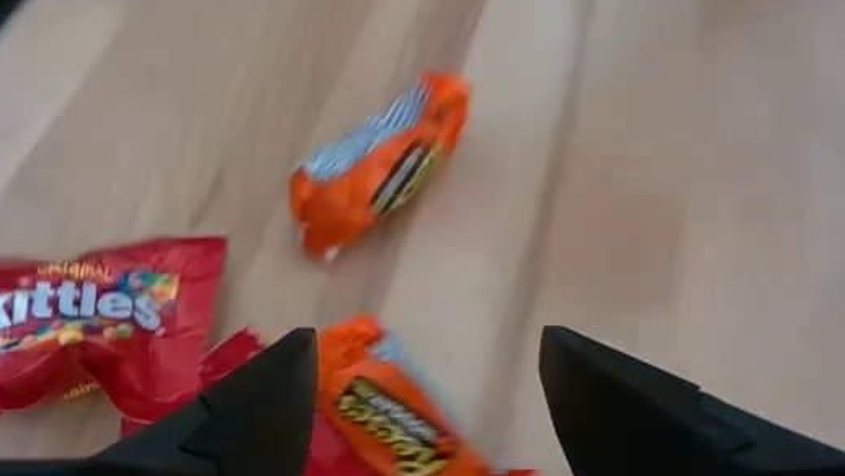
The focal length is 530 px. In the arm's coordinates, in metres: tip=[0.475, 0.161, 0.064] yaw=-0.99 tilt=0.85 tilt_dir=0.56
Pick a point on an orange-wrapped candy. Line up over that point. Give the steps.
Orange-wrapped candy: at (362, 177)
Where the gripper would land: (415, 394)
Gap right in the image: about -0.016 m
Gap up in the image: about 0.067 m
Image right, in the arm's axes = (cos(yaw), sin(yaw)) = (cos(-0.99), sin(-0.99)) = (0.549, -0.836)
Image up, in the arm's axes = (-sin(yaw), cos(yaw)) = (0.836, 0.549)
Move = gap right * image right + gap up * image up = -0.016 * (0.549, -0.836) + 0.067 * (0.836, 0.549) = (0.047, 0.050) m
Target = tip + move = (0.475, 0.161) + (0.047, 0.050) = (0.522, 0.211) m
Length of the move = sqrt(0.047^2 + 0.050^2) = 0.069 m
Lined up already (within 0.02 m)? 0.069 >= 0.02, so no
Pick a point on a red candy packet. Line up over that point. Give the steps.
Red candy packet: at (95, 319)
Where the gripper would land: (415, 394)
Gap right in the image: about -0.090 m
Gap up in the image: about 0.018 m
Image right, in the arm's axes = (cos(yaw), sin(yaw)) = (cos(-0.99), sin(-0.99)) = (0.549, -0.836)
Image up, in the arm's axes = (-sin(yaw), cos(yaw)) = (0.836, 0.549)
Move = gap right * image right + gap up * image up = -0.090 * (0.549, -0.836) + 0.018 * (0.836, 0.549) = (-0.034, 0.085) m
Target = tip + move = (0.475, 0.161) + (-0.034, 0.085) = (0.441, 0.246) m
Length of the move = sqrt((-0.034)^2 + 0.085^2) = 0.092 m
Lined up already (within 0.02 m)? 0.092 >= 0.02, so no
